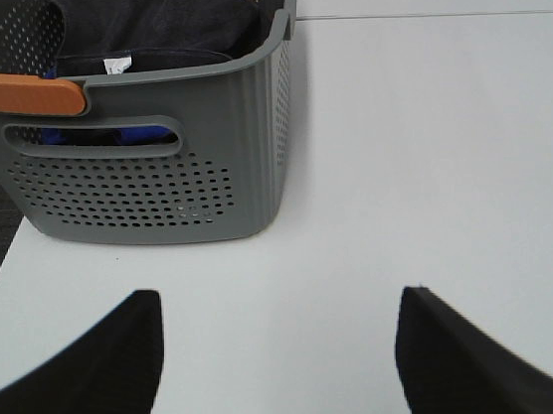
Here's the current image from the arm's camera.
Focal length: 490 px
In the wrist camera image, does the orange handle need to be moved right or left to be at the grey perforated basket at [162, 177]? Right.
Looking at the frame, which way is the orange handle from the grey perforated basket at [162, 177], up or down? Up.
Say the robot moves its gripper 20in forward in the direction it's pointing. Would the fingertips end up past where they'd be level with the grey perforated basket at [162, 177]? Yep.
